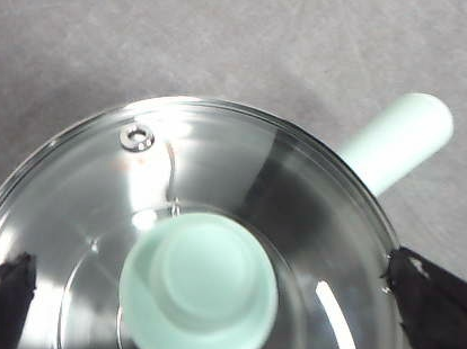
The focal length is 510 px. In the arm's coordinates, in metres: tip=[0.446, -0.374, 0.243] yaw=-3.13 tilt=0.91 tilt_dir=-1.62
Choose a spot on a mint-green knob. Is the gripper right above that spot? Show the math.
Mint-green knob: at (200, 293)
Where the gripper would land: (212, 288)
Gap right in the picture ≈ -0.003 m
Gap up in the picture ≈ -0.001 m
Picture right, in the arm's axes = (cos(yaw), sin(yaw)) = (cos(-3.13), sin(-3.13)) = (-1.000, -0.012)
Picture up, in the arm's axes = (-sin(yaw), cos(yaw)) = (0.012, -1.000)
Move = gap right × picture right + gap up × picture up = -0.003 × (-1.000, -0.012) + (-0.001) × (0.012, -1.000) = (0.003, 0.001) m
Target = tip + move = (0.446, -0.374) + (0.003, 0.001) = (0.449, -0.373) m
Distance to move = √(0.003² + 0.001²) = 0.003 m
Lined up (within 0.02 m)? 0.003 < 0.02, so yes
